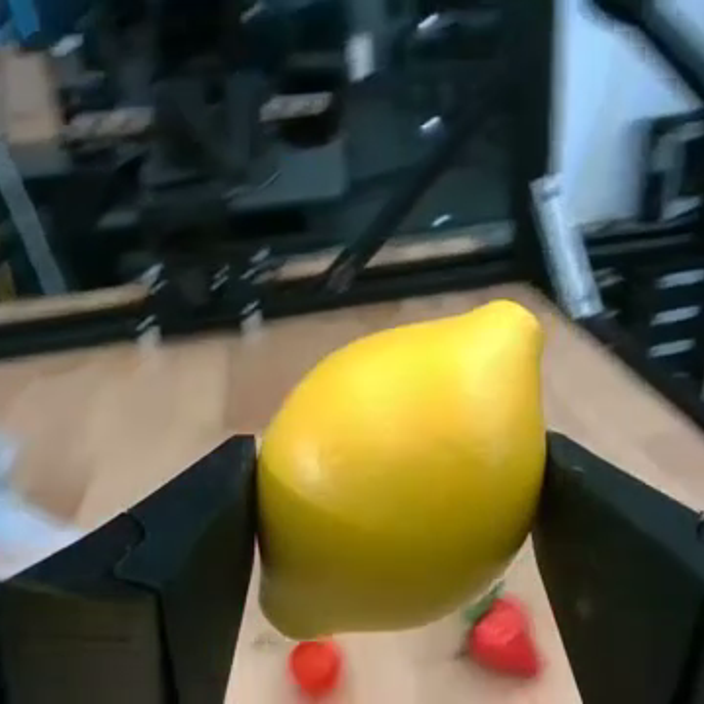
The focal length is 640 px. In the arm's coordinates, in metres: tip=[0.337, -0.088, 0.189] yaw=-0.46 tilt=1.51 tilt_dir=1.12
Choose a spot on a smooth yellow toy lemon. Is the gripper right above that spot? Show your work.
Smooth yellow toy lemon: pixel (405, 470)
Spot straight below the gripper: (396, 469)
Offset right in the image: about 0.001 m
Offset up in the image: about -0.022 m
Image right, in the arm's axes = (cos(yaw), sin(yaw)) = (cos(-0.46), sin(-0.46)) = (0.896, -0.444)
Image up, in the arm's axes = (-sin(yaw), cos(yaw)) = (0.444, 0.896)
Move = offset right * image right + offset up * image up = 0.001 * (0.896, -0.444) + (-0.022) * (0.444, 0.896) = (-0.009, -0.020) m
Target = tip + move = (0.337, -0.088) + (-0.009, -0.020) = (0.328, -0.108) m
Length of the move = sqrt((-0.009)^2 + (-0.020)^2) = 0.022 m
Lined up (within 0.02 m)? 0.022 >= 0.02, so no
